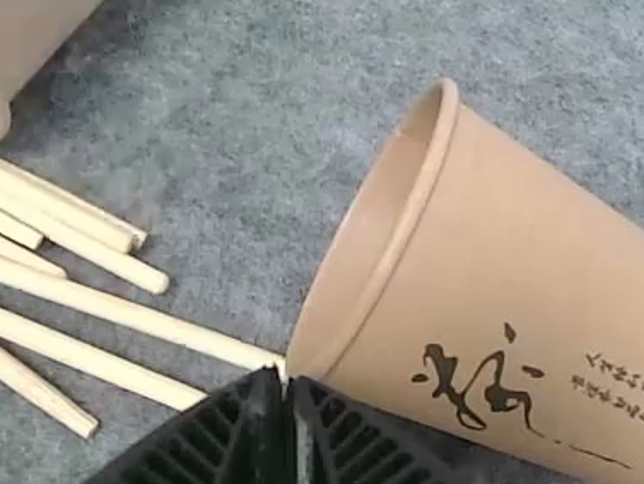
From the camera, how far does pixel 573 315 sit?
130 millimetres

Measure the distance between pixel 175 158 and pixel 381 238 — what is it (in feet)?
0.163

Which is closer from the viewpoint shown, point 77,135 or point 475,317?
point 475,317

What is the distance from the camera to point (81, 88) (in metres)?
0.176

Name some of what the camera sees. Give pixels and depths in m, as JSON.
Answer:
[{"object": "paper cup", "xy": [545, 320], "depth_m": 0.129}]

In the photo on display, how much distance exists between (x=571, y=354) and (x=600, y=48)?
0.369 ft

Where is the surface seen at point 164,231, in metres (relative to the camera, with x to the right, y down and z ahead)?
(-0.034, -0.002, 0.169)

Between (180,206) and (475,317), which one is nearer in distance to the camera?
(475,317)

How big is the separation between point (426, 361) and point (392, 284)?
1.6 cm

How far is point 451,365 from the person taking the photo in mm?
130

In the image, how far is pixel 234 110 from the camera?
0.596 ft

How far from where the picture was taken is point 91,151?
0.170 metres

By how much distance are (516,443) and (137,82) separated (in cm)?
11.3

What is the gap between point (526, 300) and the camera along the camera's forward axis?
0.128m

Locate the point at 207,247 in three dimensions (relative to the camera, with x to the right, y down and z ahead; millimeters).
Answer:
(-25, 1, 170)

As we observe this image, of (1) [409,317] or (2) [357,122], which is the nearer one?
(1) [409,317]

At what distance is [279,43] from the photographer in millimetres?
191

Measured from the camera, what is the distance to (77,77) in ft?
0.580
